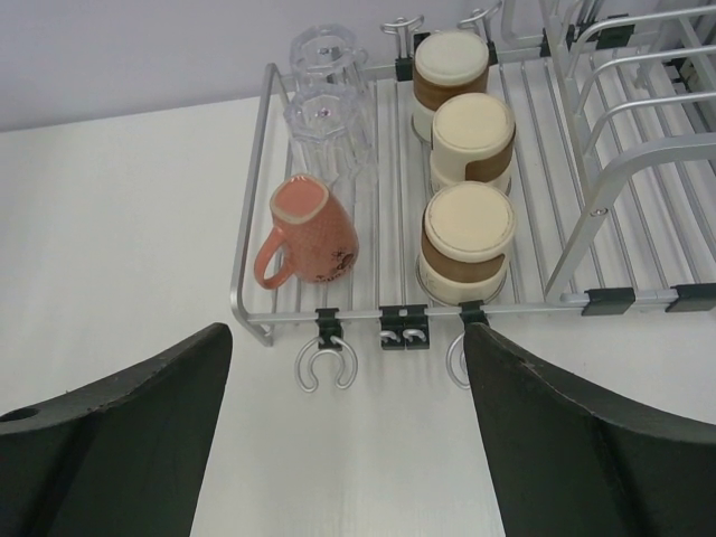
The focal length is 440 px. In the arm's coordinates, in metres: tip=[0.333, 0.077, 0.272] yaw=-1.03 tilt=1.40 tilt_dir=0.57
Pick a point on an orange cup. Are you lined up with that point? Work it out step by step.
Orange cup: at (314, 232)
Spot straight below the gripper: (403, 446)
Gap right in the image: about -0.052 m
Gap up in the image: about 0.139 m
Image right, in the arm's axes = (cos(yaw), sin(yaw)) = (cos(-1.03), sin(-1.03)) = (0.515, -0.857)
Image up, in the arm's axes = (-sin(yaw), cos(yaw)) = (0.857, 0.515)
Move = gap right * image right + gap up * image up = -0.052 * (0.515, -0.857) + 0.139 * (0.857, 0.515) = (0.092, 0.116) m
Goal = tip + move = (0.333, 0.077) + (0.092, 0.116) = (0.425, 0.193) m
Distance to move = sqrt(0.092^2 + 0.116^2) = 0.148 m
Lined up (within 0.02 m)? 0.148 >= 0.02, so no
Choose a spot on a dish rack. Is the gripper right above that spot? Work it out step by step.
Dish rack: at (612, 195)
Spot straight below the gripper: (403, 446)
Gap right in the image: about 0.120 m
Gap up in the image: about 0.078 m
Image right, in the arm's axes = (cos(yaw), sin(yaw)) = (cos(-1.03), sin(-1.03)) = (0.515, -0.857)
Image up, in the arm's axes = (-sin(yaw), cos(yaw)) = (0.857, 0.515)
Move = gap right * image right + gap up * image up = 0.120 * (0.515, -0.857) + 0.078 * (0.857, 0.515) = (0.129, -0.063) m
Goal = tip + move = (0.333, 0.077) + (0.129, -0.063) = (0.462, 0.014) m
Distance to move = sqrt(0.129^2 + (-0.063)^2) = 0.144 m
Lined up (within 0.02 m)? 0.144 >= 0.02, so no
